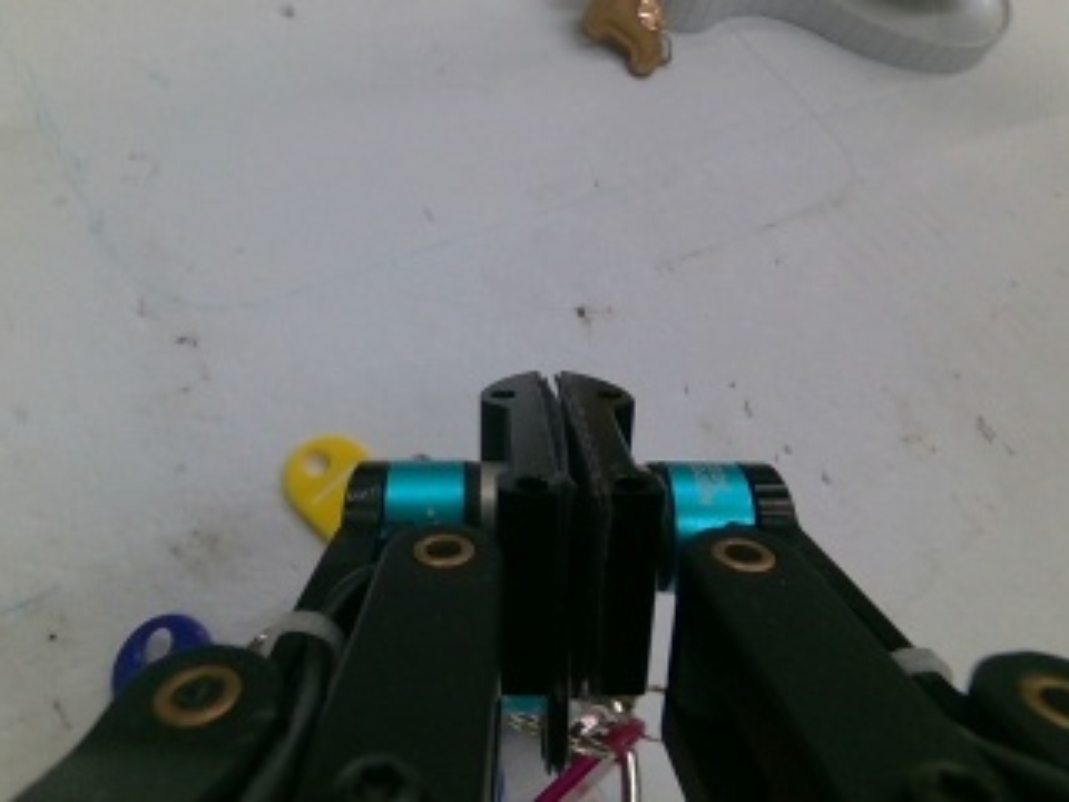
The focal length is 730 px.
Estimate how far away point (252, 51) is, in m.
0.244
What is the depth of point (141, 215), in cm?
20.2
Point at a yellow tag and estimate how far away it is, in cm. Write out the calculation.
Pixel: (319, 482)
Endpoints: (302, 520), (336, 437)
Span in the image = √((336 - 302)² + (520 - 437)²) = 90 px
Actual span ≈ 2.3 cm
Depth = focal length · actual span / span in the image = 730 · 2.3 / 90 = 18.7 cm
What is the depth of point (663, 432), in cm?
21.0
